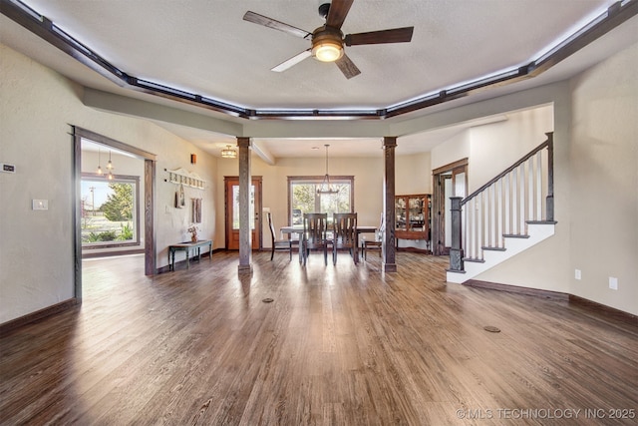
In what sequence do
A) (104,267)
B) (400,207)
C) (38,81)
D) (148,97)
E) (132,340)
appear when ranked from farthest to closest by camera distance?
(400,207), (104,267), (148,97), (38,81), (132,340)

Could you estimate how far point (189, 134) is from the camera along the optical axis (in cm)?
554

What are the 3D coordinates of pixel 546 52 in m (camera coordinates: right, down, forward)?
(2.36, -1.67, 2.95)

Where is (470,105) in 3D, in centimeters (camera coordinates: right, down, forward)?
(219, -156, 412)

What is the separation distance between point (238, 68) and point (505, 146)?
14.0ft

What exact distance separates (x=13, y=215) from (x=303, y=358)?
3.05 metres

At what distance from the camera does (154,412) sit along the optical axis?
152 cm

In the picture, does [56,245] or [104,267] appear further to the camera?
[104,267]

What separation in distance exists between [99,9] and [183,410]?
117 inches

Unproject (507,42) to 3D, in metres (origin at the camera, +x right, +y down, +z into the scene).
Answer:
(1.83, -1.65, 2.76)

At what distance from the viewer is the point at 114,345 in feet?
7.54

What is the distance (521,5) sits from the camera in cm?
226

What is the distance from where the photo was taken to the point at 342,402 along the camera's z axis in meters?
1.59

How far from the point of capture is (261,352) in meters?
2.17

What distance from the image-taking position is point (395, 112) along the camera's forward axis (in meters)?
4.53

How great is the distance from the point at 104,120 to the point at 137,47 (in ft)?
5.10

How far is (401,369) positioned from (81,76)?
4.37 m

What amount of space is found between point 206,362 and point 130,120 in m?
3.96

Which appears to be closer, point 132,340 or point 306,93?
point 132,340

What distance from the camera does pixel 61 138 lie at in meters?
3.24

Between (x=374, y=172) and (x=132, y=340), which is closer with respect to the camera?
(x=132, y=340)

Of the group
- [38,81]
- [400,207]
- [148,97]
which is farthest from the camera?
[400,207]

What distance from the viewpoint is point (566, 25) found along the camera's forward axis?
2.52 m
